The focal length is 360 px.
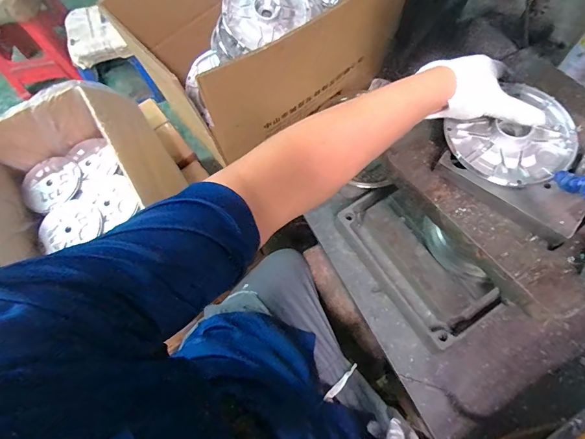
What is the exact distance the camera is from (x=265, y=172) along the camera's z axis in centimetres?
33.9

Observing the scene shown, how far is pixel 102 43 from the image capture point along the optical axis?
1477 mm

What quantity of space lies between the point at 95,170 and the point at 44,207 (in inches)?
5.27

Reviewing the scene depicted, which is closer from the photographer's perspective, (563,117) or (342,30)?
(563,117)

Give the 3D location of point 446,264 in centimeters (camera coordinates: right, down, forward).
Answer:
(26.3, 7.7, 62.2)

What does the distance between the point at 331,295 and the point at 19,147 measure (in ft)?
2.688

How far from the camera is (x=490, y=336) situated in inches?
25.74

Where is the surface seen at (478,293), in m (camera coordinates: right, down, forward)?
(0.314, 0.124, 0.615)

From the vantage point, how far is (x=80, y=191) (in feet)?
2.681

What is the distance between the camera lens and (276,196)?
351mm

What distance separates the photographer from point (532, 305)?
377 millimetres

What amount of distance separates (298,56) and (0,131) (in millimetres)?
623

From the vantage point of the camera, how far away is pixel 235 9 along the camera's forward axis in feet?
1.884

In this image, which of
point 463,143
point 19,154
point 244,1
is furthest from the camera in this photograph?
point 19,154

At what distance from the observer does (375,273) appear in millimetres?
688

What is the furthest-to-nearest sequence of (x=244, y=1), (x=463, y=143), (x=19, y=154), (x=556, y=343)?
(x=19, y=154)
(x=556, y=343)
(x=244, y=1)
(x=463, y=143)

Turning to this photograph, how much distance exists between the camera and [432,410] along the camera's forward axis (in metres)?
0.610

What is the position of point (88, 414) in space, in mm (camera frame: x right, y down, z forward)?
(-109, 104, 195)

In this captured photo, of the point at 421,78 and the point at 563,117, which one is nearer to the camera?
the point at 421,78

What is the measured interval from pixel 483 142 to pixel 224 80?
1.247ft

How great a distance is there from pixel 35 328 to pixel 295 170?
23.2 cm

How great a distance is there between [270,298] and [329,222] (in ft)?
0.631

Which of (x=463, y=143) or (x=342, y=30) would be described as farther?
(x=342, y=30)
